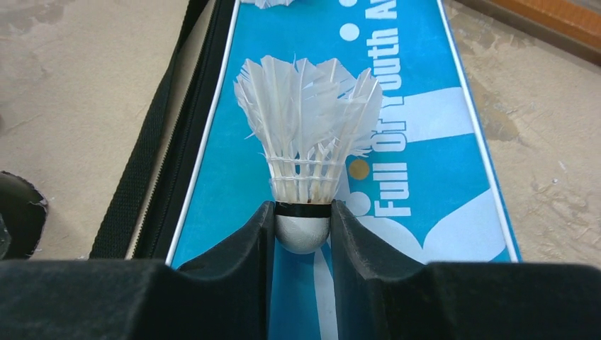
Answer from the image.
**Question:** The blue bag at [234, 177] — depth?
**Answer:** Around 0.171 m

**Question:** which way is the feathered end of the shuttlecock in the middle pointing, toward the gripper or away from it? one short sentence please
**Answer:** the feathered end is pointing away from the gripper.

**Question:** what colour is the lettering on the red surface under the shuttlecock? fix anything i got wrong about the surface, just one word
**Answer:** blue

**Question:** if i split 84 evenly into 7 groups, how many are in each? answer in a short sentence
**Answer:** there are 12 in each group.

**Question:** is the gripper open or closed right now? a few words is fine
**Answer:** partly open, with a gap between the fingers

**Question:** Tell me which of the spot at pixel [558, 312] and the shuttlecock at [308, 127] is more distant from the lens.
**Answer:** The shuttlecock at [308, 127]

